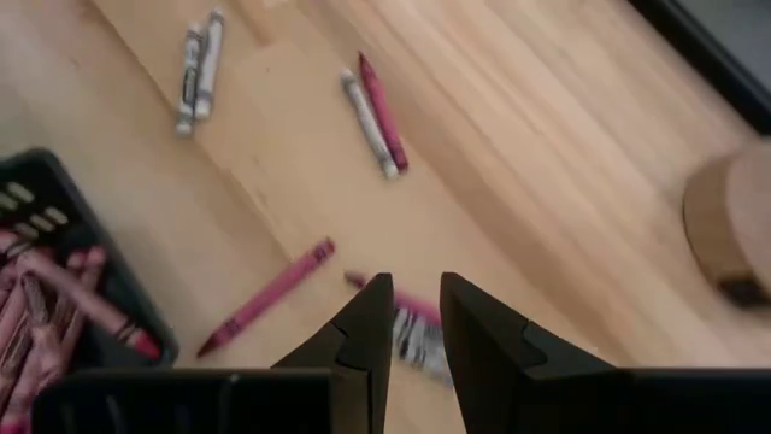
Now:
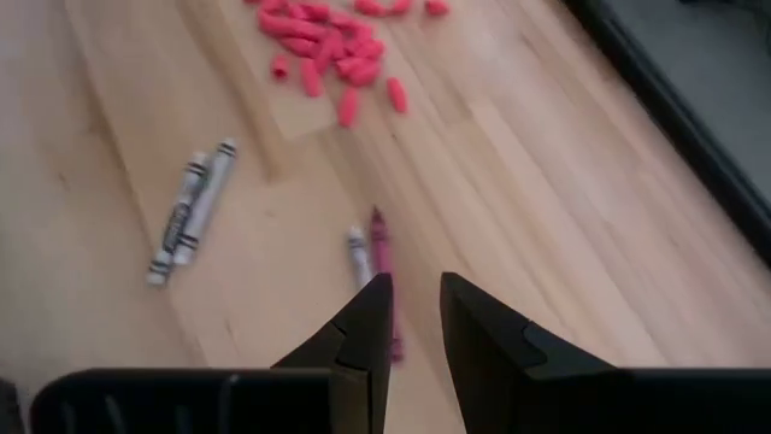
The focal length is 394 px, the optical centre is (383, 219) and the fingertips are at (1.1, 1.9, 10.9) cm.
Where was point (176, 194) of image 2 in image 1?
[184, 61]
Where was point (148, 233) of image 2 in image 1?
[163, 94]
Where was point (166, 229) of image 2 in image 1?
[183, 86]
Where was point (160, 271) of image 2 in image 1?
[187, 122]
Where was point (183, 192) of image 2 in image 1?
[190, 58]
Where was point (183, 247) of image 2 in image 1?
[201, 100]
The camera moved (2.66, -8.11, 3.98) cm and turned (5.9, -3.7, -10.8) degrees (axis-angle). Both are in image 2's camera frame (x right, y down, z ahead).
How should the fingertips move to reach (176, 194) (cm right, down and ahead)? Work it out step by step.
In image 1: (184, 61)
Lens distortion: small
Corrected for the turn = (184, 61) rotated by (-5.9, 3.7, 10.8) degrees = (249, 80)
Parallax in y = 80 - 194 = -114 px
Pixels from centre = 80 - 219 = -139 px
Depth = (focal length * move down - pixels from centre * move ahead) / parallax = (394 * (-8.11) - (-139) * 3.98) / (-114) = (-3195.34 - (-553.22)) / (-114) = -2642.12 / (-114) = 23.2 cm
Right of the camera = (x - centre x) * depth / focal length = (176 - 383) * 23.2 / 394 = -12.2 cm
Down from the camera = (y - centre y) * depth / focal length = (194 - 219) * 23.2 / 394 = -1.5 cm
From the fingertips = (right, down, depth) - fingertips = (-12.2, -1.5, 23.2) - (1.1, 1.9, 10.9) = (-13.3, -3.4, 12.3) cm
Between the fingers? no
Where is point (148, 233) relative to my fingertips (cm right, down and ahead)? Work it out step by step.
In image 1: (163, 94)
Lens distortion: small
Corrected for the turn = (163, 94) rotated by (-5.9, 3.7, 10.8) degrees = (223, 106)
Parallax in y = 106 - 233 = -127 px
Pixels from centre = 106 - 219 = -113 px
Depth = (focal length * move down - pixels from centre * move ahead) / parallax = (394 * (-8.11) - (-113) * 3.98) / (-127) = (-3195.34 - (-449.74)) / (-127) = -2745.6 / (-127) = 21.6 cm
Right of the camera ~ -13.0 cm
Down from the camera ~ 0.8 cm
From the fingertips = (right, down, depth) - fingertips = (-13.0, 0.8, 21.6) - (1.1, 1.9, 10.9) = (-14.1, -1.1, 10.7) cm
Between the fingers? no
